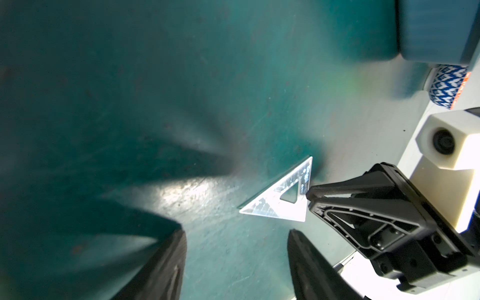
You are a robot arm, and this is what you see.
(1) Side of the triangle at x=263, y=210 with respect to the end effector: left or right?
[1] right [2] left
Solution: 1
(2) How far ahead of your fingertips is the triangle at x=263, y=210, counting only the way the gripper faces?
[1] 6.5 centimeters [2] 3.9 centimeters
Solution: 2
